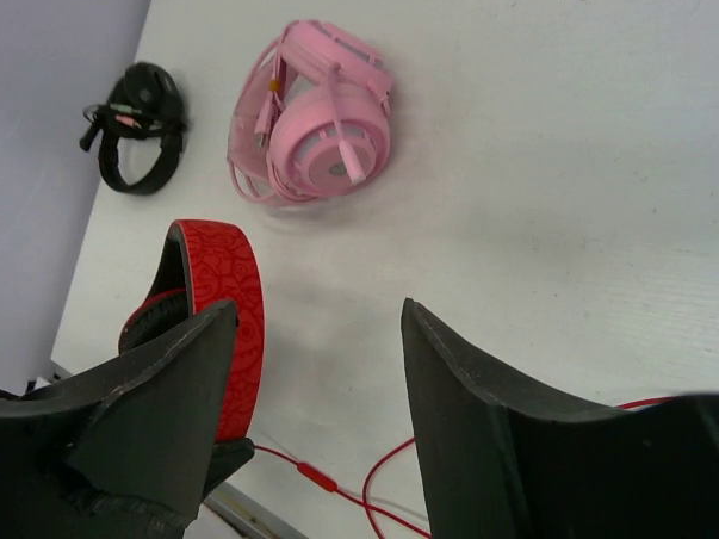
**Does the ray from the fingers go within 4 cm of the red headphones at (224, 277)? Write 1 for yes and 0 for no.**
0

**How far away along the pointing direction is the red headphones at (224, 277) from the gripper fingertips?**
Roughly 6.6 cm ahead of the tips.

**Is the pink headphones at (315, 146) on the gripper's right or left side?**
Pretty sure it's left.

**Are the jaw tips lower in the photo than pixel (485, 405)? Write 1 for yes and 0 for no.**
0.

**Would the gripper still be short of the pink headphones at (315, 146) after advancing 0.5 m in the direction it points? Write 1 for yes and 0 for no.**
0

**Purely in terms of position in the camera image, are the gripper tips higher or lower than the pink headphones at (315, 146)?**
In the camera image, the gripper tips appear lower than the pink headphones at (315, 146).

